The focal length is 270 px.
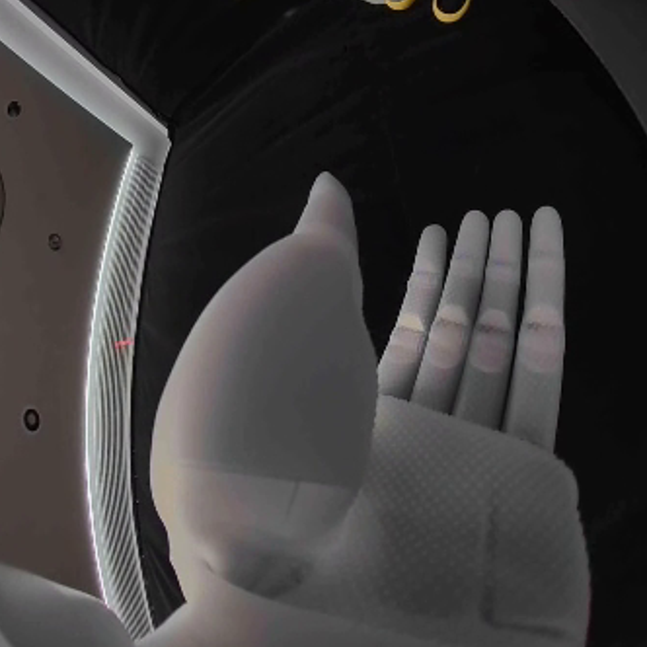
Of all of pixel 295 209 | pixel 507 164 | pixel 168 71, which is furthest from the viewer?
pixel 168 71

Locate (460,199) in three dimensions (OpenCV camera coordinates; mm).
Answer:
(285, -200, 476)

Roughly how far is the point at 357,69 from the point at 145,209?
1312 millimetres

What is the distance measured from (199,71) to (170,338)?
109.8cm

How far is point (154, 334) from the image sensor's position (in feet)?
3.683

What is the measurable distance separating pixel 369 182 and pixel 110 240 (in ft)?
4.410

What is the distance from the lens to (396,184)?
56.4cm

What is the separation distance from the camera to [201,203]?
1045 millimetres

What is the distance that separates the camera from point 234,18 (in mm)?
839

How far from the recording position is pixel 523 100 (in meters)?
0.391

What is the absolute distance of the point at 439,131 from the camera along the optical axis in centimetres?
50.9

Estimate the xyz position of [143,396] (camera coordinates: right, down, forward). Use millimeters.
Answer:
(-868, 307, 1126)

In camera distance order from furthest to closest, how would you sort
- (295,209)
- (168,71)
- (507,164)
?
(168,71), (295,209), (507,164)

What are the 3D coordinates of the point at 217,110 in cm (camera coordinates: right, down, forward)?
(-56.6, -84.5, 111.6)

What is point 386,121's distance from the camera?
23.29 inches

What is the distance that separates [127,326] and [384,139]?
141.1 centimetres

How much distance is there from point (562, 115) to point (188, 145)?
1615 mm

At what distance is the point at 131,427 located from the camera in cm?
116.7

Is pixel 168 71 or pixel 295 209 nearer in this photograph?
pixel 295 209

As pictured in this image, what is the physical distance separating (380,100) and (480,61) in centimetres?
28.7

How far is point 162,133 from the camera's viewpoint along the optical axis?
1321mm

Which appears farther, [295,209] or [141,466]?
[141,466]

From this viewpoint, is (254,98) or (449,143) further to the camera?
(254,98)
